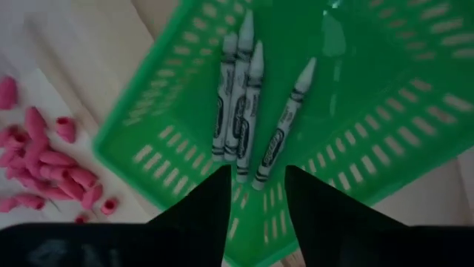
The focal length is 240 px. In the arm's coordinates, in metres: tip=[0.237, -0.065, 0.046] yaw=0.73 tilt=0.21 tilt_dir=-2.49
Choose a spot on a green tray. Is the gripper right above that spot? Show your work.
Green tray: pixel (355, 141)
Spot straight below the gripper: (270, 140)
Offset right in the picture ~ 0.050 m
Offset up in the picture ~ 0.005 m
Picture right, in the arm's axes = (cos(yaw), sin(yaw)) = (cos(0.73), sin(0.73)) = (0.745, 0.667)
Picture up, in the arm's axes = (-sin(yaw), cos(yaw)) = (-0.667, 0.745)
Move = offset right * picture right + offset up * picture up = 0.050 * (0.745, 0.667) + 0.005 * (-0.667, 0.745) = (0.034, 0.037) m
Target = tip + move = (0.237, -0.065) + (0.034, 0.037) = (0.271, -0.028) m
Length of the move = sqrt(0.034**2 + 0.037**2) = 0.050 m
Lined up (within 0.02 m)? 0.050 >= 0.02, so no
